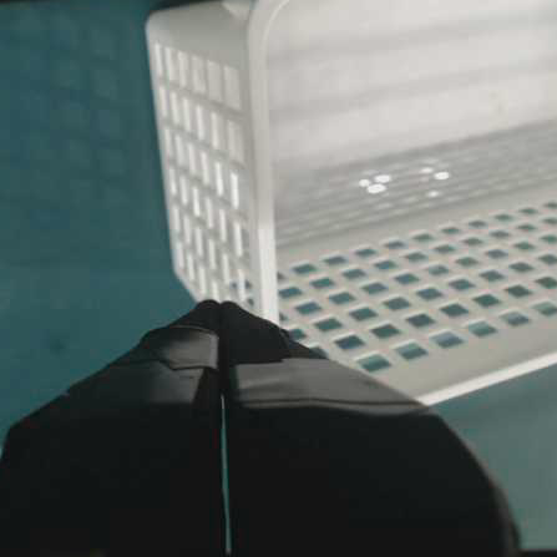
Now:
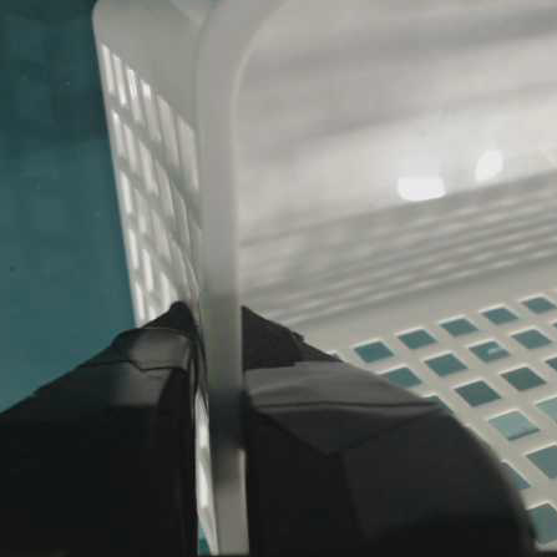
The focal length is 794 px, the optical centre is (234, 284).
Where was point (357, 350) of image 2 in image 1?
[324, 260]
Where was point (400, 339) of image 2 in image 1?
[354, 252]
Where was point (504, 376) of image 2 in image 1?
[423, 271]
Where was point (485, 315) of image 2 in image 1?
[413, 237]
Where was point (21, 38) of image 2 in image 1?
[103, 41]
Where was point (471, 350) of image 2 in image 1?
[402, 258]
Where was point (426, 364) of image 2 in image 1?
[371, 265]
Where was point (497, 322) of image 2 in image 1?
[421, 241]
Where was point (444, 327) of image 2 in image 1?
[384, 245]
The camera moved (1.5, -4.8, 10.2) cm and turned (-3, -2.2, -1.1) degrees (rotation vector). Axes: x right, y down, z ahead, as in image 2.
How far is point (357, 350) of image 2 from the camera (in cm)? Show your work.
Same point in image 1: (324, 260)
Lens distortion: small
Corrected for the turn = (324, 260) rotated by (3, 2.2, 1.1) degrees = (356, 220)
Shift in y = 220 - 350 = -130 px
Pixels from centre = 220 - 284 = -64 px
Depth = (focal length * move down - pixels from centre * move ahead) / shift = (794 * (-4.8) - (-64) * 10.2) / (-130) = (-3811.2 - (-652.8)) / (-130) = -3158.4 / (-130) = 24.3 cm
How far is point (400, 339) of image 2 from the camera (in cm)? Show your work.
Same point in image 1: (354, 252)
Lens distortion: small
Corrected for the turn = (354, 252) rotated by (3, 2.2, 1.1) degrees = (387, 213)
Shift in y = 213 - 339 = -126 px
Pixels from centre = 213 - 284 = -71 px
Depth = (focal length * move down - pixels from centre * move ahead) / shift = (794 * (-4.8) - (-71) * 10.2) / (-126) = (-3811.2 - (-724.2)) / (-126) = -3087 / (-126) = 24.5 cm
